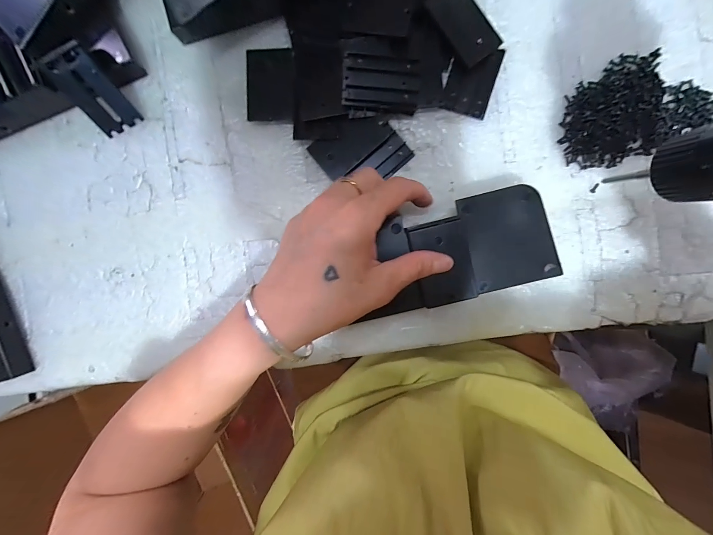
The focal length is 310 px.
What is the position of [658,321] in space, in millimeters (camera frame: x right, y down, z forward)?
(240, 43, 243)

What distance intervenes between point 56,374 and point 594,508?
0.387 meters

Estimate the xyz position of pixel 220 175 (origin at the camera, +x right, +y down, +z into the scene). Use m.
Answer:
(-0.111, -0.075, 0.251)

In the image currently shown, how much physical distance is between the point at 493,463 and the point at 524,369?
0.153 m

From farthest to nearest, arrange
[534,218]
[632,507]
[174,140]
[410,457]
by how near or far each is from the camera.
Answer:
[174,140], [534,218], [410,457], [632,507]

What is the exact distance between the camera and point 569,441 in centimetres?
25.6

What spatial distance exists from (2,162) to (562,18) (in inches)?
18.41

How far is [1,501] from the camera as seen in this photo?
79.7 cm

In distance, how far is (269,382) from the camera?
76.1cm

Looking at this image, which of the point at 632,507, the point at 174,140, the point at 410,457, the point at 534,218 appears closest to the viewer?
the point at 632,507

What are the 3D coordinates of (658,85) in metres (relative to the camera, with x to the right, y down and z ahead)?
(0.225, -0.135, 0.228)

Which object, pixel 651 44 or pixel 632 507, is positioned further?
pixel 651 44

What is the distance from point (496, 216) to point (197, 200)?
0.772ft

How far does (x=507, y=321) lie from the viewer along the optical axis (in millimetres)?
246

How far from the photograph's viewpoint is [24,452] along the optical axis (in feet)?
2.363

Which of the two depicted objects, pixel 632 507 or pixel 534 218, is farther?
pixel 534 218

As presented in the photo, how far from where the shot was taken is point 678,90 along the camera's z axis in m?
0.230

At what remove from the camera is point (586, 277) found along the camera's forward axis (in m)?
0.239

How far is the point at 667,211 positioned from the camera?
0.234 meters

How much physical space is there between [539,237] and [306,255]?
17.0 cm

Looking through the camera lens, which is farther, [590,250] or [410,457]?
[590,250]

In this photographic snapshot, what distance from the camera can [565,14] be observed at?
232mm

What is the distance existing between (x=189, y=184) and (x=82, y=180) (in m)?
0.088
